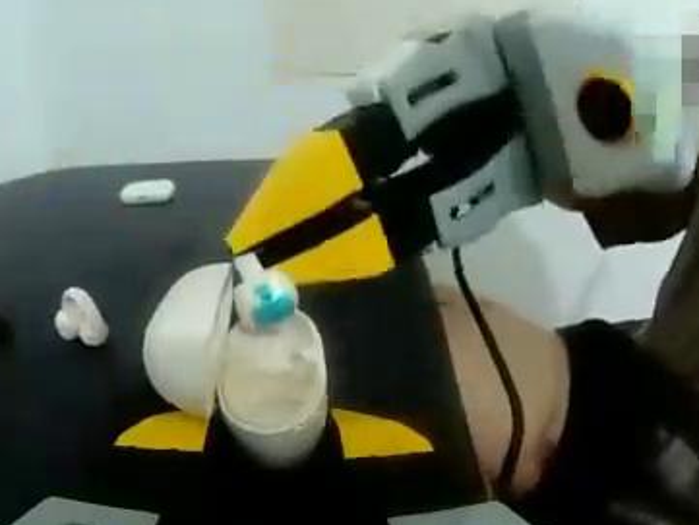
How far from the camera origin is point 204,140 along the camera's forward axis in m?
0.68

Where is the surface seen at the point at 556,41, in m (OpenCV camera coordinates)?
(0.073, -0.069, 0.109)

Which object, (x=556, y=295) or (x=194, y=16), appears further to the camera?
(x=556, y=295)

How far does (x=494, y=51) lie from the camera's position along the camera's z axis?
13.5 centimetres

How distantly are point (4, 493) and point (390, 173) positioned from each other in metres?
0.16

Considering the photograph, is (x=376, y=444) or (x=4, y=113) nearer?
(x=376, y=444)

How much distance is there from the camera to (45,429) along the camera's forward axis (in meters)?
0.10

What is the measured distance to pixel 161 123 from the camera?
660 mm

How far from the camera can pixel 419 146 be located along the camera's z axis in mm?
136

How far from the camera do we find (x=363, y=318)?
0.19m

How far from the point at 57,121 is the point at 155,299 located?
2.355ft

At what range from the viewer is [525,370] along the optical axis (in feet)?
0.91

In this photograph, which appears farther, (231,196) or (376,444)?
(231,196)

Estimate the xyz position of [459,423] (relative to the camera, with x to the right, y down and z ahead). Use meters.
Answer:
(0.039, 0.054, 0.129)

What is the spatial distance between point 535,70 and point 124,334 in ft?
0.66

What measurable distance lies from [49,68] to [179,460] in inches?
34.20

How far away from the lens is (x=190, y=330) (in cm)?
8.9
